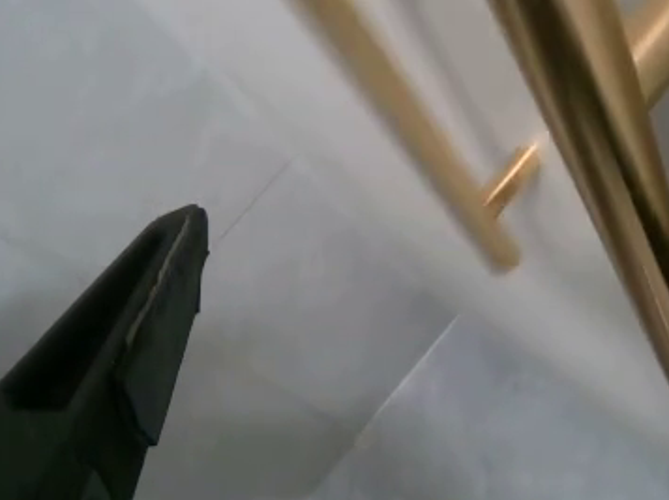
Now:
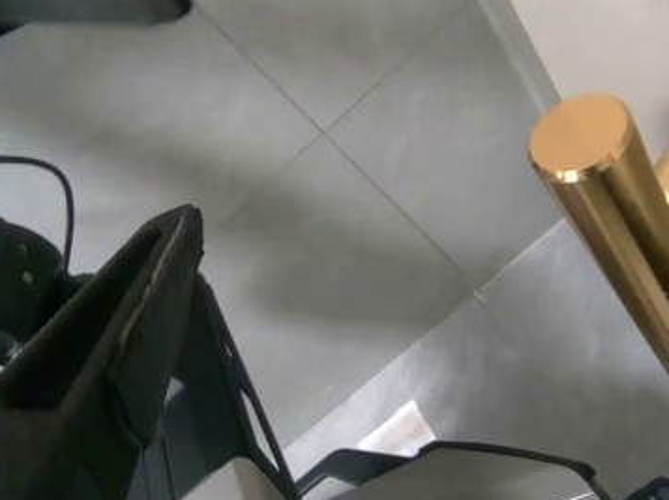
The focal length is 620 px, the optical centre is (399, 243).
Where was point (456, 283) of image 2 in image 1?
[330, 439]
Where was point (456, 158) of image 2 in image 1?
[298, 318]
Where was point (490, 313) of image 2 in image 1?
[373, 461]
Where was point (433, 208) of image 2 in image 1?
[286, 372]
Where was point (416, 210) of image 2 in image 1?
[268, 378]
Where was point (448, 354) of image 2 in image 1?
out of view
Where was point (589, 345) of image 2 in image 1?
[475, 480]
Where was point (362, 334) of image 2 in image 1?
out of view
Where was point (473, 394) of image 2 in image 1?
out of view
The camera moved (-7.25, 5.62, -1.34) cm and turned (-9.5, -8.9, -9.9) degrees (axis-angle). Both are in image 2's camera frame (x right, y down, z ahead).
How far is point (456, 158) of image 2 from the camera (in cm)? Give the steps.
Match in image 1: (298, 318)
Lens distortion: small
Without the rotation = (298, 318) rotated by (9.5, 8.9, 9.9) degrees = (393, 205)
Disparity in x = 393 − 456 = -63 px
Pixels from centre = 393 − 399 = -6 px
Depth = (focal length × move right − pixels from centre × move ahead) / disparity = (620 × (-7.25) − (-6) × (-1.34)) / (-63) = (-4495 − 8.04) / (-63) = -4503.04 / (-63) = 71.5 cm
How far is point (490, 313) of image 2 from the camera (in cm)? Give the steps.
Match in image 1: (373, 461)
Lens distortion: small
Without the rotation = (373, 461) rotated by (9.5, 8.9, 9.9) degrees = (441, 352)
Disparity in x = 441 − 490 = -49 px
Pixels from centre = 441 − 399 = 42 px
Depth = (focal length × move right − pixels from centre × move ahead) / disparity = (620 × (-7.25) − 42 × (-1.34)) / (-49) = (-4495 − (-56.28)) / (-49) = -4438.72 / (-49) = 90.6 cm
